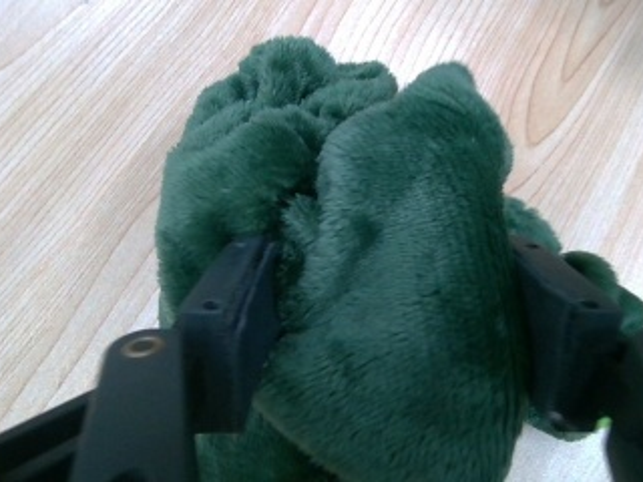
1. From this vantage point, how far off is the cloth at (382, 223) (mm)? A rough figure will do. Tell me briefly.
Maybe 88 millimeters.
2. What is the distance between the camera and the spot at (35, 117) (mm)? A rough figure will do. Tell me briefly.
Close to 190 millimeters.
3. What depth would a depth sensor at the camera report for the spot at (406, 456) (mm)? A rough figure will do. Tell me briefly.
Close to 79 millimeters.
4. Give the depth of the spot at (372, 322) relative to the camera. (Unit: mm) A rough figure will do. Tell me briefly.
83 millimeters, roughly.
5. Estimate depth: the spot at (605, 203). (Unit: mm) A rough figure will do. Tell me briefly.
184 millimeters.
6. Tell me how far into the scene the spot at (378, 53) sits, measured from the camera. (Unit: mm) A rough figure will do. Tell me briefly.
199 millimeters or so.
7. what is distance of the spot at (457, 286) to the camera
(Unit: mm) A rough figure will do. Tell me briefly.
Somewhere near 81 millimeters.
